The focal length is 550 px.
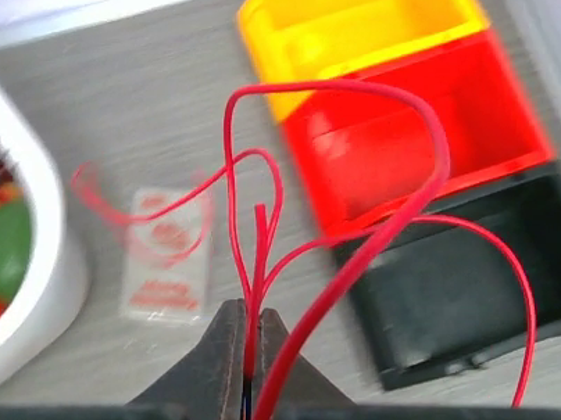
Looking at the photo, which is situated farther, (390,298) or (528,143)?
(390,298)

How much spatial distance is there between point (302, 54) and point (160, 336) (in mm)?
297

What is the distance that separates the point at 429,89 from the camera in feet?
1.630

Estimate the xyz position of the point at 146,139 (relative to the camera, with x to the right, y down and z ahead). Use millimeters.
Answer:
(-126, -66, 511)

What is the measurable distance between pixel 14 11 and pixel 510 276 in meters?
0.540

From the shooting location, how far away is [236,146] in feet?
1.668

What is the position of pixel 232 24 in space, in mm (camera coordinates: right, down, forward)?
(-48, -184, 554)

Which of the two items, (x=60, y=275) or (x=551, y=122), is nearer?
(x=60, y=275)

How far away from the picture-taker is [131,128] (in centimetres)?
51.5

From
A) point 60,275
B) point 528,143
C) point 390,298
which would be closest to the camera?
point 60,275

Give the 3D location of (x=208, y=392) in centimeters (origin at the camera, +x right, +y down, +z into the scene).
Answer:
(-1.1, 2.9, 8.4)

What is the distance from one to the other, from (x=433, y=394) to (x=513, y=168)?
18.9 cm

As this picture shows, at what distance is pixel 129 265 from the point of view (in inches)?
17.47

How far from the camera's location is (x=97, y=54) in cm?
54.3

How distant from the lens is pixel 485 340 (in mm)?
448

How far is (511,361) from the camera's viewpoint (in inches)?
17.55

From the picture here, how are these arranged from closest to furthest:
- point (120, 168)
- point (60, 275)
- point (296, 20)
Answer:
point (60, 275)
point (120, 168)
point (296, 20)

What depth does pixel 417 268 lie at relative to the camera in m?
0.468

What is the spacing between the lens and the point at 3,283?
0.368 meters

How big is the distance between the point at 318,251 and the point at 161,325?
0.149 meters

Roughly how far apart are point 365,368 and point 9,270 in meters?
0.284

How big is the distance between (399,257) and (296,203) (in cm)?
10.1
